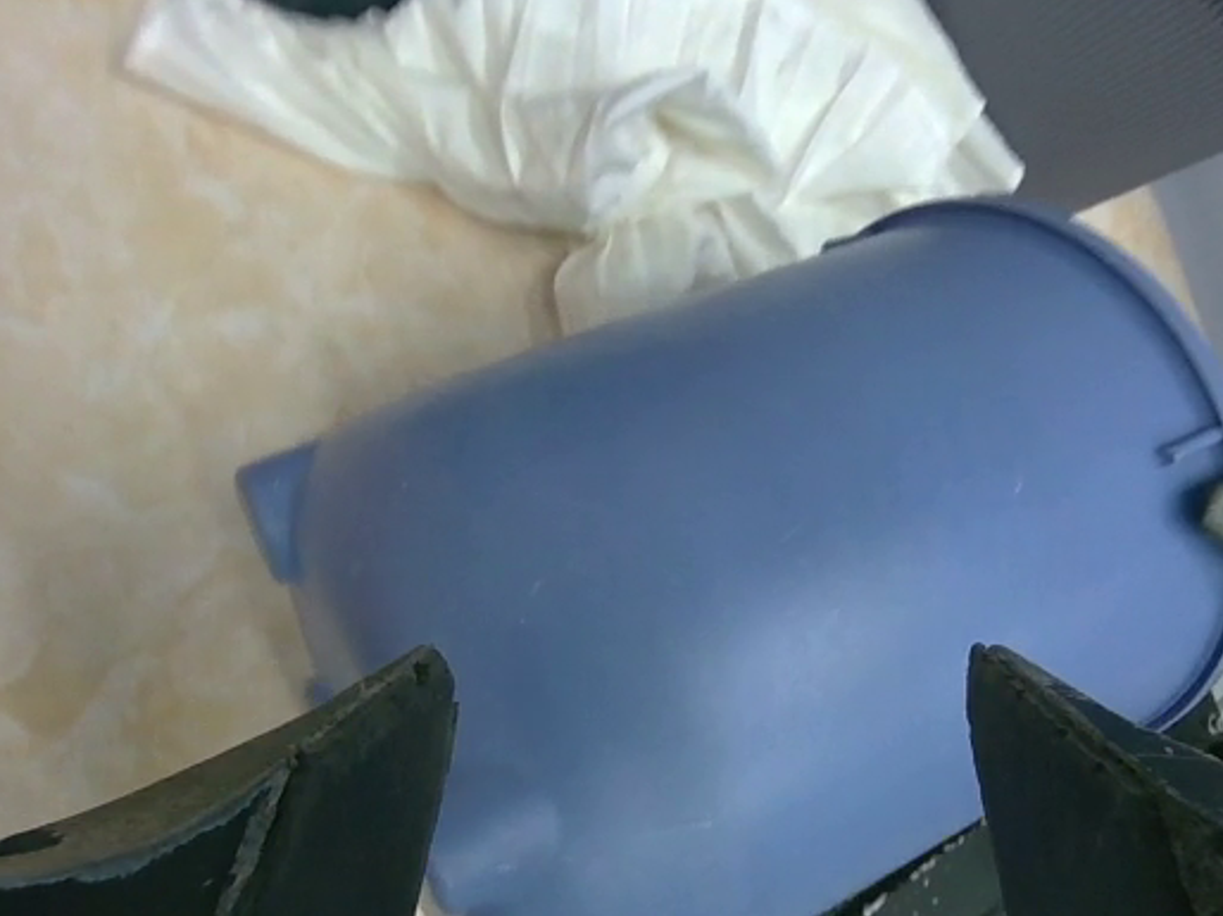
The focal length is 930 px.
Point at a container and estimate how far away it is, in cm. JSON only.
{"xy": [707, 543], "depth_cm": 23.5}
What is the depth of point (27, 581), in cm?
34.6
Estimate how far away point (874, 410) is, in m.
0.260
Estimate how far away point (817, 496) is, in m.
0.247
